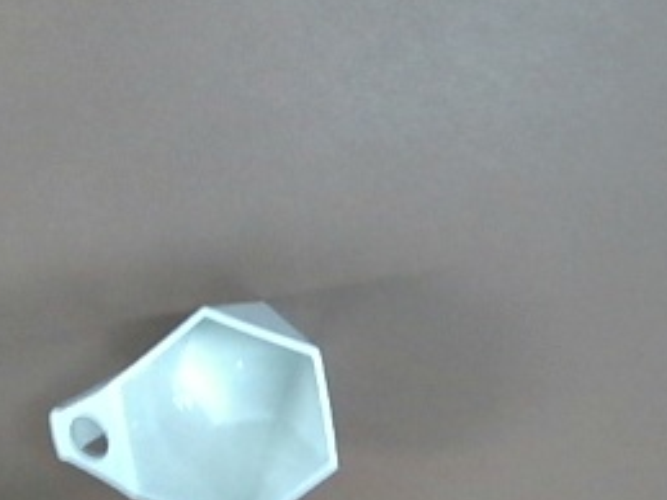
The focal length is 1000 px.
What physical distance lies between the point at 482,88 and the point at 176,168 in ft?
0.454

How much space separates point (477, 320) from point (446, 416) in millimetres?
46

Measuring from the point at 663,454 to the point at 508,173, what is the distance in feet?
0.489

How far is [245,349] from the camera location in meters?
0.439

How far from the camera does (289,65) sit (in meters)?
0.440

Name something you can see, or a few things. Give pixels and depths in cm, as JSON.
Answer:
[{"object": "cup", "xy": [220, 423], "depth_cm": 44.1}]

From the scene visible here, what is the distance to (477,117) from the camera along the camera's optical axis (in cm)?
44.4

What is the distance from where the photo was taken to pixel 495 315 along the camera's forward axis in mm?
454

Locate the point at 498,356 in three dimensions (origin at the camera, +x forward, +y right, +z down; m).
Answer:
(0.456, 0.075, 0.049)

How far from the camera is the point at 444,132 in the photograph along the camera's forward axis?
444 millimetres

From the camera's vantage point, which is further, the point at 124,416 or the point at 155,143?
the point at 155,143

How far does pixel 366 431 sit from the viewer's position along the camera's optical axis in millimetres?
459

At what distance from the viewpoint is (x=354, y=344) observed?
1.488 feet

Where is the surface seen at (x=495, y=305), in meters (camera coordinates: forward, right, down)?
(0.453, 0.073, 0.026)

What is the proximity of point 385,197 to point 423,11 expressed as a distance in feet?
0.265

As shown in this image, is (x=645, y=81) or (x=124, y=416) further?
(x=645, y=81)

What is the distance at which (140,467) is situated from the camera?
0.382 metres
